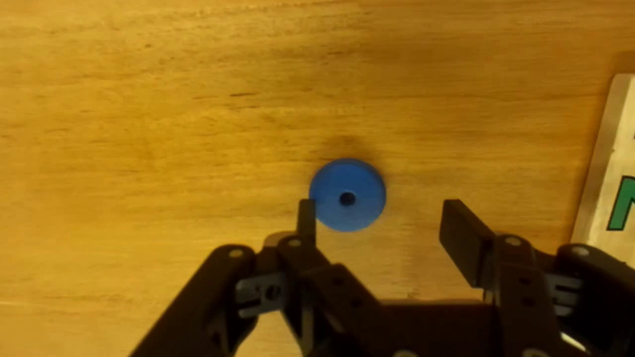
Quick check: how far is the green numeral seen at (621, 204) from point (523, 129)? In millimetres, please.
59
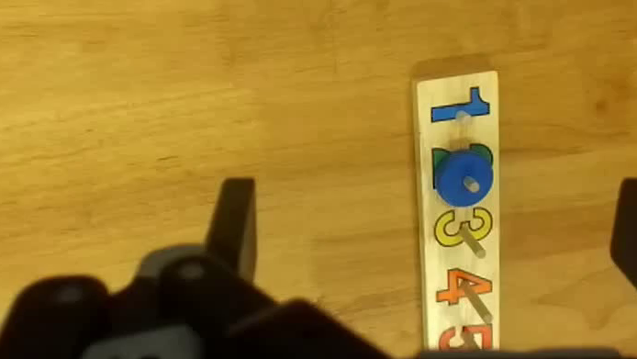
Quick check: how far is the flat round blue disk seen at (453, 172) from the thin bare pegs seen at (474, 244)? In millimetres, please.
51
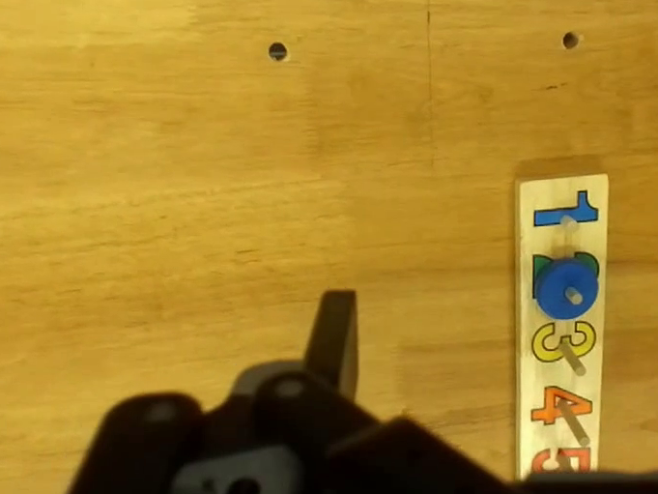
Quick check: how far is point (490, 18) from point (99, 243)? In millimetres, please.
248
